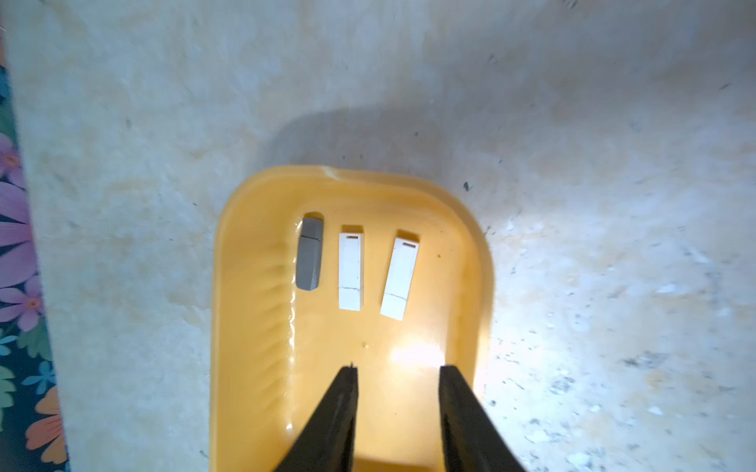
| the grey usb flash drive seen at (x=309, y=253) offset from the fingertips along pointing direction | 106 mm |
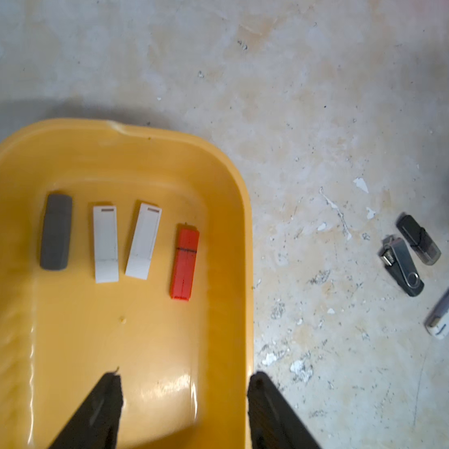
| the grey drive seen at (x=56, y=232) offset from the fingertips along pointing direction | 122 mm |
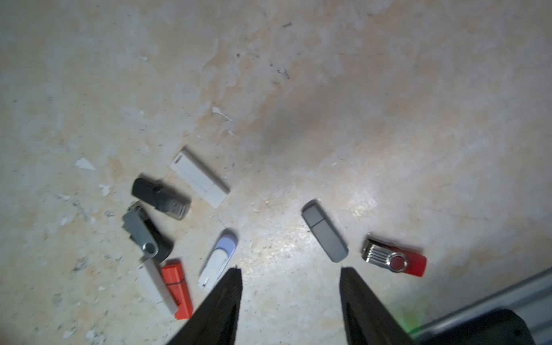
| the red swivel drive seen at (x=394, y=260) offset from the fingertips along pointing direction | 60 mm |
